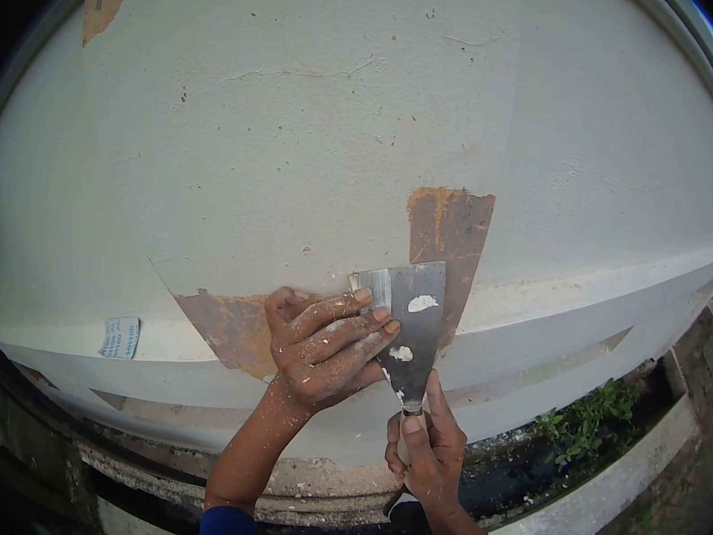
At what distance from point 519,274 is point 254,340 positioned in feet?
1.08

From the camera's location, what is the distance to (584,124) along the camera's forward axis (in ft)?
0.56

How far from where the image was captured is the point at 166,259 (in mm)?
178

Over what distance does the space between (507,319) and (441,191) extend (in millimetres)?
203

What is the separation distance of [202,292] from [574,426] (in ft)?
8.31

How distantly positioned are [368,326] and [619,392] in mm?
2535

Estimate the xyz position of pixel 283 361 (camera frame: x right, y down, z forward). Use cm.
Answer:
(-5.2, 6.5, 17.8)

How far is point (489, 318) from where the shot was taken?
289 mm

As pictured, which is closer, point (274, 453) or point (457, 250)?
point (457, 250)

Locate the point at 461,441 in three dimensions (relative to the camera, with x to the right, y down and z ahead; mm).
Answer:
(90, 153, 193)

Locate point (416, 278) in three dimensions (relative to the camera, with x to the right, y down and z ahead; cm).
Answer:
(4.4, 0.8, 20.2)

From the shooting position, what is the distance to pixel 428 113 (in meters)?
0.13

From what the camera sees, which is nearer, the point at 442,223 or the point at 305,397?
the point at 442,223

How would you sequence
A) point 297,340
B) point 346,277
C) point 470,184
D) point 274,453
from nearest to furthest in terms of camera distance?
1. point 470,184
2. point 297,340
3. point 346,277
4. point 274,453

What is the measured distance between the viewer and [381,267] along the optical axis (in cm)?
20.0

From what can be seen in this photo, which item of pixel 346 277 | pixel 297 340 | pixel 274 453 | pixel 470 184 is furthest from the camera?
pixel 274 453

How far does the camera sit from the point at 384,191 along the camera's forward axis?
0.16 m

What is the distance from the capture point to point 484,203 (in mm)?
170

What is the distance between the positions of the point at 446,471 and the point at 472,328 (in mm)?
159

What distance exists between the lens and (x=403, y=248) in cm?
19.2

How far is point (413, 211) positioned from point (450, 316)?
12.8 cm

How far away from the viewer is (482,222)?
0.18 meters
